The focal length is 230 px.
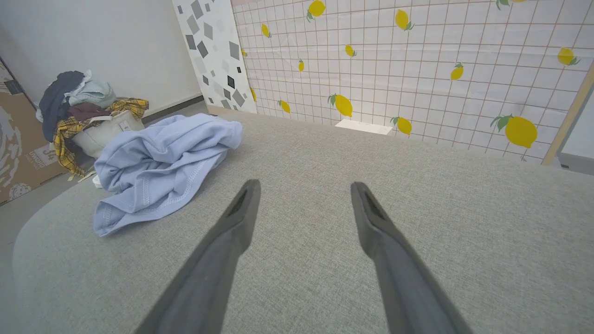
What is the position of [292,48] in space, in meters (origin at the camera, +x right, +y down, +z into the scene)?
(-0.018, -0.508, 0.985)

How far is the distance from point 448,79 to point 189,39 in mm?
1423

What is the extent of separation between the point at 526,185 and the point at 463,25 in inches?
22.85

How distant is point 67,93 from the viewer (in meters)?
1.135

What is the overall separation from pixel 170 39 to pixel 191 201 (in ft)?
6.550

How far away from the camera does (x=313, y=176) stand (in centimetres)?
31.0

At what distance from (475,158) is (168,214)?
0.417m

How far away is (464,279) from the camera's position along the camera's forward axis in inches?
6.85

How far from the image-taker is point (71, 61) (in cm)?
137.6

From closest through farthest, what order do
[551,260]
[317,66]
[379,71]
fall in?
1. [551,260]
2. [379,71]
3. [317,66]

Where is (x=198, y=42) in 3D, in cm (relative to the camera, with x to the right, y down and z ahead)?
(-59.3, -73.9, 136.4)

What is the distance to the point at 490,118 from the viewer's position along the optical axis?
2.242 ft

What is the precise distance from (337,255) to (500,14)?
76.3cm

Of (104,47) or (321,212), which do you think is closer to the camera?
(321,212)

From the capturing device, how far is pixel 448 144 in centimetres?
79.8

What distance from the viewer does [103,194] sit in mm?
363

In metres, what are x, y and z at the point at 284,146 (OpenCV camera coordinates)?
(-0.021, -0.032, 0.393)

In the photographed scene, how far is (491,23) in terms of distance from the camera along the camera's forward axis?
577 mm

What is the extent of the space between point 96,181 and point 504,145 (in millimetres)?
1039

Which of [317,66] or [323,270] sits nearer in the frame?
[323,270]

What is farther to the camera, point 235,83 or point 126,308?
point 235,83

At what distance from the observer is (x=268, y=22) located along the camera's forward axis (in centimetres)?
98.8

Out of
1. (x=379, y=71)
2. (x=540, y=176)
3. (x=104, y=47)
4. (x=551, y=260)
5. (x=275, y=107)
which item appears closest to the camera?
(x=551, y=260)
